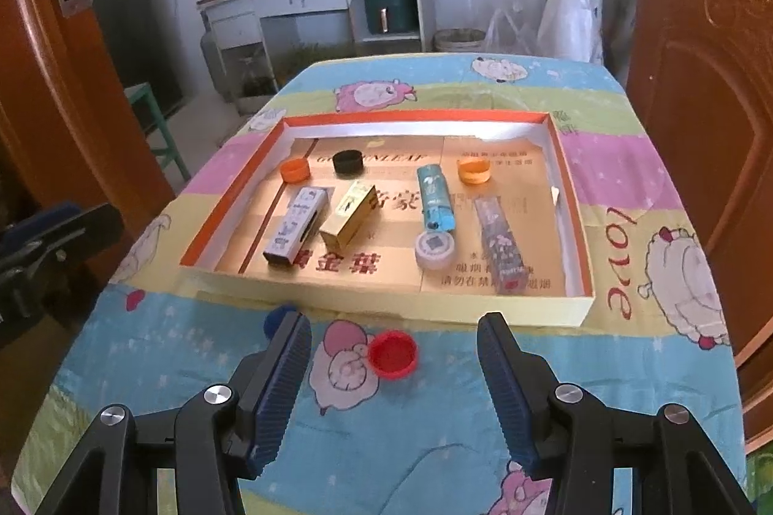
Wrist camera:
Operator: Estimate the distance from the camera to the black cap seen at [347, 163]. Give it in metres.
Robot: 0.359
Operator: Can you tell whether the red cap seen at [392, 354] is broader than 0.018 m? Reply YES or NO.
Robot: YES
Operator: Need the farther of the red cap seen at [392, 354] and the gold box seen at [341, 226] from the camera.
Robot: gold box
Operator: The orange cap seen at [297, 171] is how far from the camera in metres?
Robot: 0.355
